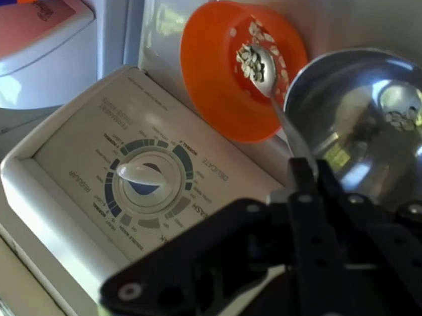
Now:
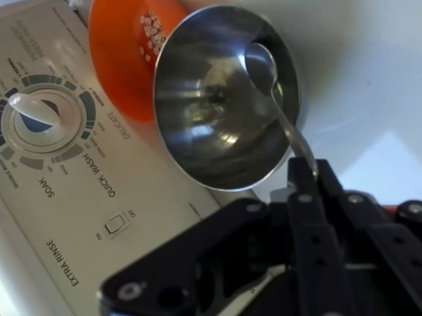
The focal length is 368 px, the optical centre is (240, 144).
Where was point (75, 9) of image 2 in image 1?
[145, 72]
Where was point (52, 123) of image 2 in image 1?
[158, 183]
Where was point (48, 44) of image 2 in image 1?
[134, 111]
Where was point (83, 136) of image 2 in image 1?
[186, 188]
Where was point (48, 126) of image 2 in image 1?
[156, 187]
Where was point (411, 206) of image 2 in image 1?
on the gripper
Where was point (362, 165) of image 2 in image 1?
out of view
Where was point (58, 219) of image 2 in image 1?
hidden
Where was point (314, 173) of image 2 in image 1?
on the gripper
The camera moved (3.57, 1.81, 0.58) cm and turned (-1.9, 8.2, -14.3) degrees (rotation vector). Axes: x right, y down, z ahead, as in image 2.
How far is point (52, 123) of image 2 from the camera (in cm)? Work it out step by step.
Match in image 1: (158, 183)
Lens distortion: small
With the camera's turn undone = (158, 183) rotated by (1.9, -8.2, 14.3) degrees = (95, 143)
Shift in x = 95 − 52 = 43 px
Pixels from centre = 95 − 240 = -145 px
Depth = (focal length × move right − pixels from centre × move ahead) ÷ shift = (368 × 3.57 − (-145) × 0.58) ÷ 43 = (1313.76 − (-84.1)) ÷ 43 = 1397.86 ÷ 43 = 32.5 cm
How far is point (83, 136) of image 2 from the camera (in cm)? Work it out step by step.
Match in image 1: (186, 188)
Lens distortion: small
With the camera's turn undone = (186, 188) rotated by (1.9, -8.2, 14.3) degrees = (123, 155)
Shift in x = 123 − 83 = 40 px
Pixels from centre = 123 − 240 = -117 px
Depth = (focal length × move right − pixels from centre × move ahead) ÷ shift = (368 × 3.57 − (-117) × 0.58) ÷ 40 = (1313.76 − (-67.86)) ÷ 40 = 1381.62 ÷ 40 = 34.5 cm
